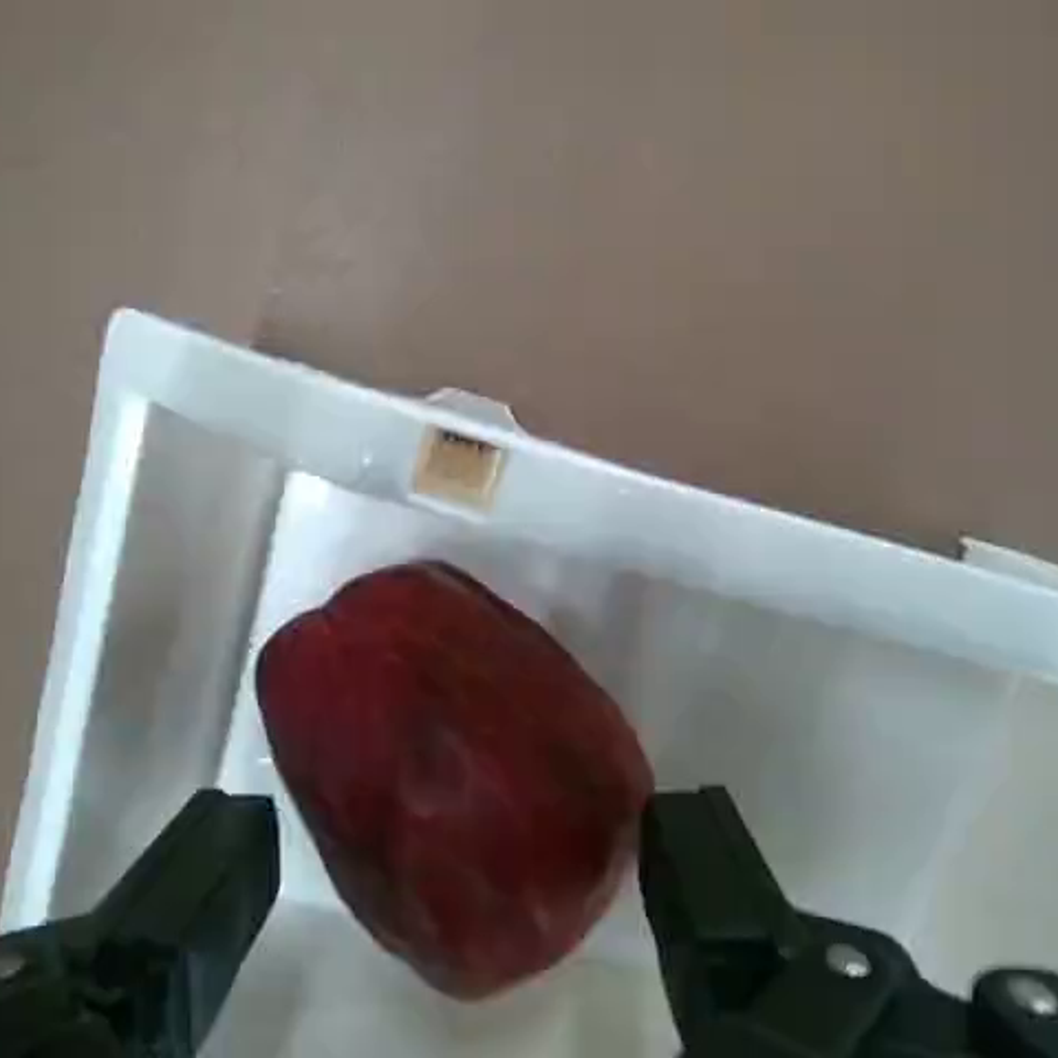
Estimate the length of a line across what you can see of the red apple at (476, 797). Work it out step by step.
True size ≈ 7.8 cm
Edge pixels: (337, 589), (576, 947)
Size in pixels = √((576 - 337)² + (947 - 589)²) = 430 px
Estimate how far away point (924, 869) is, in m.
0.232
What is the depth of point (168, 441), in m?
0.153
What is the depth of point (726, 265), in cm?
20.1
